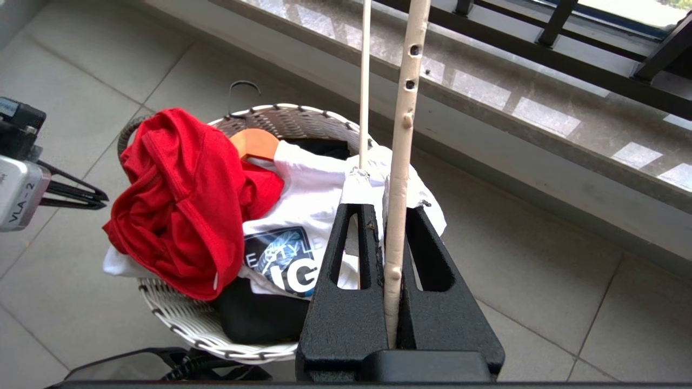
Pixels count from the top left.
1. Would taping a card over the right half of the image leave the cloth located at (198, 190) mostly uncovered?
Yes.
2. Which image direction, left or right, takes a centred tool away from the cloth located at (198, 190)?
Right.
